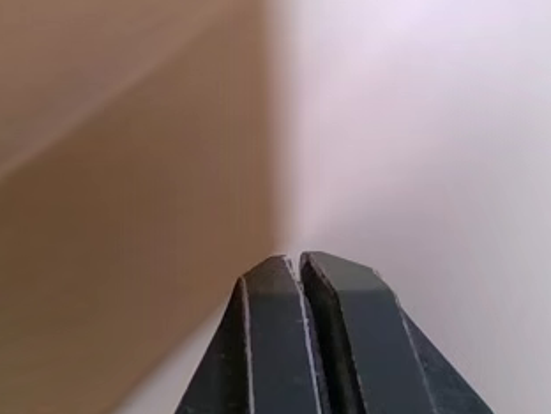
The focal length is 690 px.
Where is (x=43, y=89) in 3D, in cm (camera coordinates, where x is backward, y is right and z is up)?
(-7.6, -2.6, 1.3)

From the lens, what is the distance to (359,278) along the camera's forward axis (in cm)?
8.2

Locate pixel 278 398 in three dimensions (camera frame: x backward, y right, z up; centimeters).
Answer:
(-6.4, 0.0, -1.8)

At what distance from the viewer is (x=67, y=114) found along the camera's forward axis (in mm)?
79

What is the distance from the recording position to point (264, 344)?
7.1 cm

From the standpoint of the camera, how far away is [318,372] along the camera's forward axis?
6.8cm

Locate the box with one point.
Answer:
(41, 191)

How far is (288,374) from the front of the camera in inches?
2.63

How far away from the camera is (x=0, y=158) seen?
0.242 ft

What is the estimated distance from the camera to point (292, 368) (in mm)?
67

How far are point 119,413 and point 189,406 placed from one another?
0.06 m

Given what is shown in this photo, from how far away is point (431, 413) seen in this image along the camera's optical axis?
64mm
